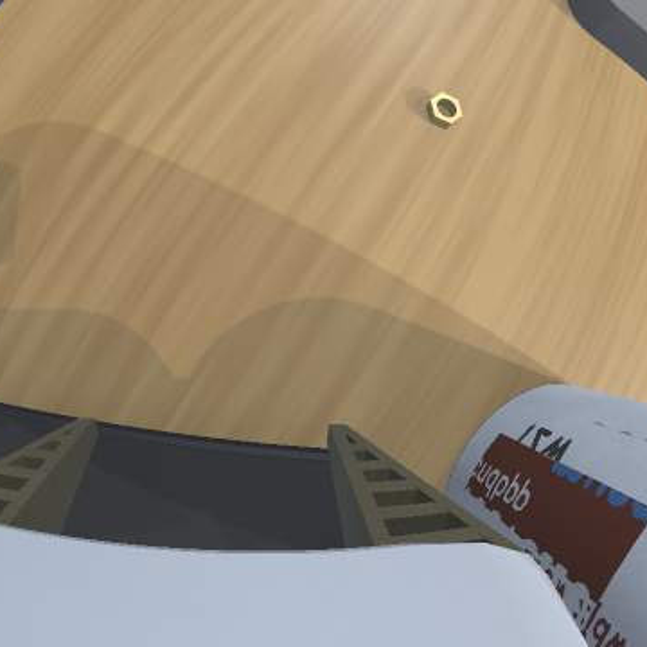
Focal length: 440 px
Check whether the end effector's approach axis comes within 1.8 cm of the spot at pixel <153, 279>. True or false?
false

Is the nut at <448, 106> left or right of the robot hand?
Right, that's it.

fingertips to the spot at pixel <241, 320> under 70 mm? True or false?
true

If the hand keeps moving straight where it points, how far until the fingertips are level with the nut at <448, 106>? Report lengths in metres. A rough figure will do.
Still 0.05 m.

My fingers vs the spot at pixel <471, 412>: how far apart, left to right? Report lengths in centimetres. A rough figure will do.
For the spot at pixel <471, 412>: 8 cm to the right.

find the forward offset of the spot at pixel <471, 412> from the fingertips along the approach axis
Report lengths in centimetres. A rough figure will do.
About 2 cm, forward only.

